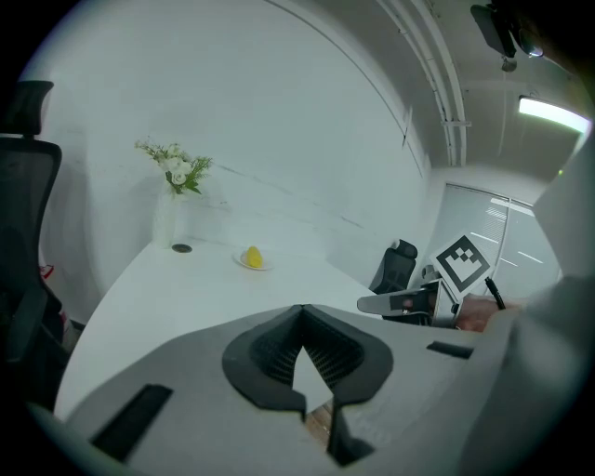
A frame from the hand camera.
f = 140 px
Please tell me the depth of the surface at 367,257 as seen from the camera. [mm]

1261

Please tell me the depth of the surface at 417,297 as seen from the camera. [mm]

135

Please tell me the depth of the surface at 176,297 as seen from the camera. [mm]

227

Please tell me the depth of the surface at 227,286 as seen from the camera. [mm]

335

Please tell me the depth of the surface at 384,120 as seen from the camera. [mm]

869

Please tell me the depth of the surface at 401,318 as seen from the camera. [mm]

154

